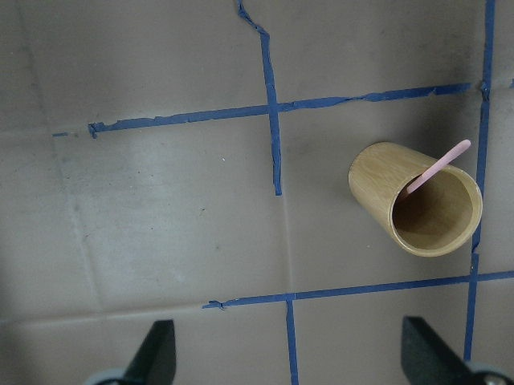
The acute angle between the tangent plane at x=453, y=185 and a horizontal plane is 88 deg.
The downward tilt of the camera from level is 73 deg.
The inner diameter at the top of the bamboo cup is 0.076 m.
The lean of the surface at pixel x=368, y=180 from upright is 1 deg.
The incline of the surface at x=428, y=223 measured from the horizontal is 89 deg.
